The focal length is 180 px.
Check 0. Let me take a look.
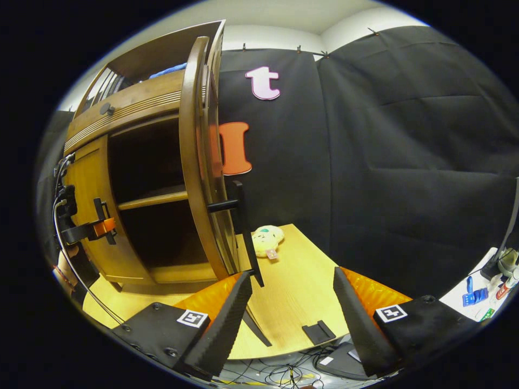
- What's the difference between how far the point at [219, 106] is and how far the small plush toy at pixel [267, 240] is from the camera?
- Approximately 5.0 inches.
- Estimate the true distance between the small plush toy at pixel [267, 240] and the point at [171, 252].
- Estimated: 17.5 inches.
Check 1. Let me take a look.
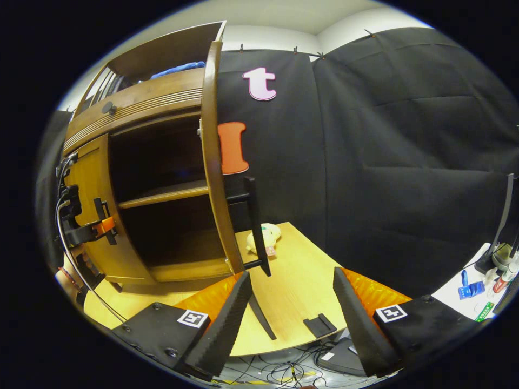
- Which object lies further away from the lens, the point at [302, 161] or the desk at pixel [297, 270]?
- The point at [302, 161] is more distant.
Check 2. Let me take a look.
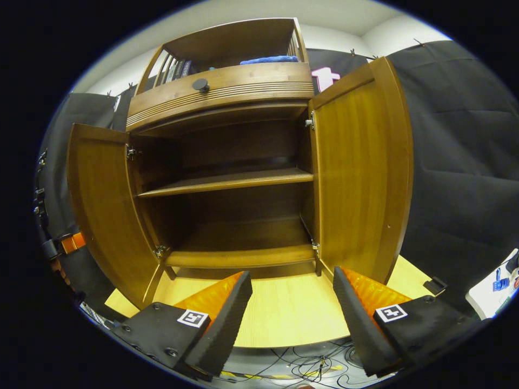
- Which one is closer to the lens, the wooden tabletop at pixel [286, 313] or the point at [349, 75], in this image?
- The point at [349, 75] sits closer.
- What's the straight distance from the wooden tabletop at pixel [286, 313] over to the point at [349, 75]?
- Best guess: 25.5 inches.
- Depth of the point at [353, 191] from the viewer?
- 10.7 inches or so.
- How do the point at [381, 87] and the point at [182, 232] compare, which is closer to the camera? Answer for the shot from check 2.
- It's the point at [381, 87].
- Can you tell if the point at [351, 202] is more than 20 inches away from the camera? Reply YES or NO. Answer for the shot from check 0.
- YES
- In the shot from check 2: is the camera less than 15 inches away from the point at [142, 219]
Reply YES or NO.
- NO
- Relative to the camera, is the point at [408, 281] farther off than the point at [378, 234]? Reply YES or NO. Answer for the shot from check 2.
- YES
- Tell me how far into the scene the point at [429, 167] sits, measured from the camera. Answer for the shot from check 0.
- Somewhere near 16.3 inches.
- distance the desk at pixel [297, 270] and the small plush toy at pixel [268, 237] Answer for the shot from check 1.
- That's roughly 9.8 inches.
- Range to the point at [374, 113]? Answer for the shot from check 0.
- The camera is 24.5 inches from the point at [374, 113].
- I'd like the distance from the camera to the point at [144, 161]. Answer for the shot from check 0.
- Roughly 27.7 inches from the viewpoint.
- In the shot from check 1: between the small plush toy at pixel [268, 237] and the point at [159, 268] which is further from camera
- The more distant is the small plush toy at pixel [268, 237].
